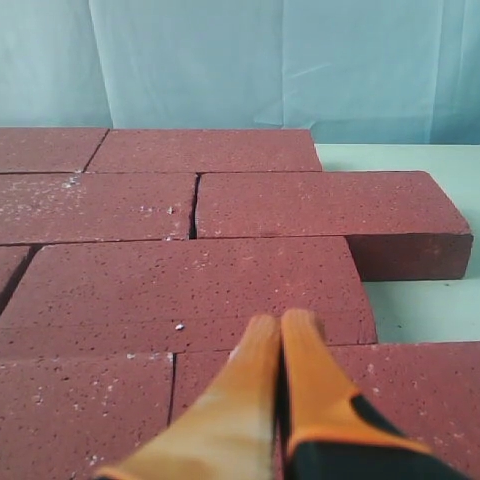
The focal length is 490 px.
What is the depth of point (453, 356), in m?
0.29
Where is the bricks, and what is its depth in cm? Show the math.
Pixel: (188, 286)
Edges: (9, 303), (363, 289)
Apparent span = √((363 - 9)² + (303 - 289)²) = 354 px
Actual span ≈ 23.5 cm
Depth = focal length · actual span / apparent span = 490 · 23.5 / 354 = 32.5 cm
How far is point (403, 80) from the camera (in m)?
0.69
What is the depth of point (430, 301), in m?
0.41
